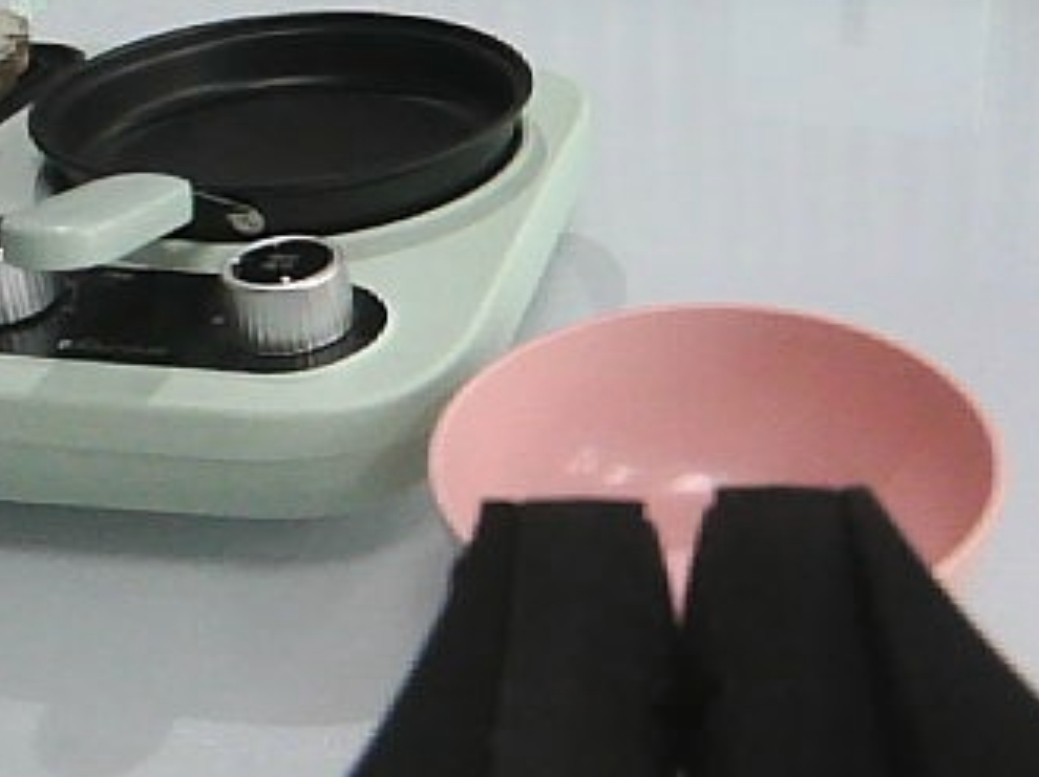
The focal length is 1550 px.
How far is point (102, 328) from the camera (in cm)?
41.2
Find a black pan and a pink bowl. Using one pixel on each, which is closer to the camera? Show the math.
Black pan: at (319, 124), depth ~ 55.6 cm
Pink bowl: at (662, 407), depth ~ 41.3 cm
Depths: 41.3 < 55.6
Answer: pink bowl
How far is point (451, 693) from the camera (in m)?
0.089
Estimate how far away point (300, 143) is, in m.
0.540
